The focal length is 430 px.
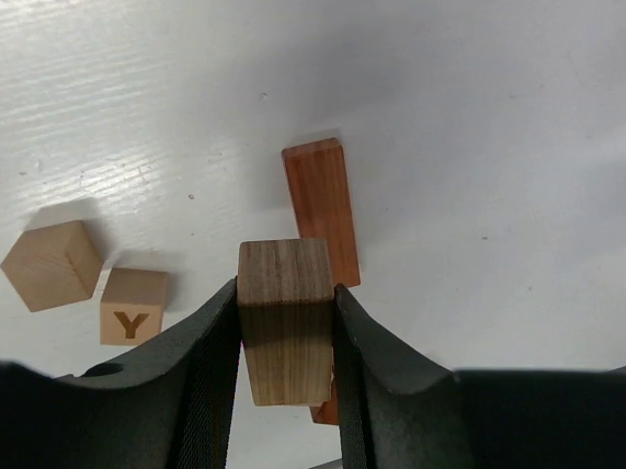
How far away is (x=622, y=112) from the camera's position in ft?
0.81

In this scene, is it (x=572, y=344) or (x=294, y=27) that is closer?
(x=294, y=27)

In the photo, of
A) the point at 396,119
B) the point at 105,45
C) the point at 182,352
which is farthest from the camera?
the point at 396,119

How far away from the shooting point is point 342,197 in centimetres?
22.3

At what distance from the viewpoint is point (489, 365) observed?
348 millimetres

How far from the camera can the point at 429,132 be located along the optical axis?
230 millimetres

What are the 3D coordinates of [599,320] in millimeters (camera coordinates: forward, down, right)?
(347, 69, 231)

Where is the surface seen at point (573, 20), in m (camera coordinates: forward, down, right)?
(0.214, -0.107, 0.130)

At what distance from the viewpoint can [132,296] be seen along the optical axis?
21.9 cm

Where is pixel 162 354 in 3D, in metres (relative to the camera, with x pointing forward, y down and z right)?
(0.081, 0.023, -0.029)

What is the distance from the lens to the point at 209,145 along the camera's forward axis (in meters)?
0.21

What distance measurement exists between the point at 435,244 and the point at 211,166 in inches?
5.75

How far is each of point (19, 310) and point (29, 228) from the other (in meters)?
0.06

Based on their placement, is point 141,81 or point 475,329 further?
point 475,329

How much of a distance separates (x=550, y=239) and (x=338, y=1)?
20.9 cm

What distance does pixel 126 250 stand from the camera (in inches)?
9.07

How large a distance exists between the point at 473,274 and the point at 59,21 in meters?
0.27

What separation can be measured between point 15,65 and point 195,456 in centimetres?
17.9

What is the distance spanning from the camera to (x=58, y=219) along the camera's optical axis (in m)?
0.21

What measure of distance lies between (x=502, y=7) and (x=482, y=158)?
0.08m

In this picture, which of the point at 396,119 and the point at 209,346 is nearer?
the point at 209,346

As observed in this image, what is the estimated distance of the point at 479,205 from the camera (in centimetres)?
26.2

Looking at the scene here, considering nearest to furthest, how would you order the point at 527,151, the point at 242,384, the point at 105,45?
the point at 105,45 < the point at 527,151 < the point at 242,384
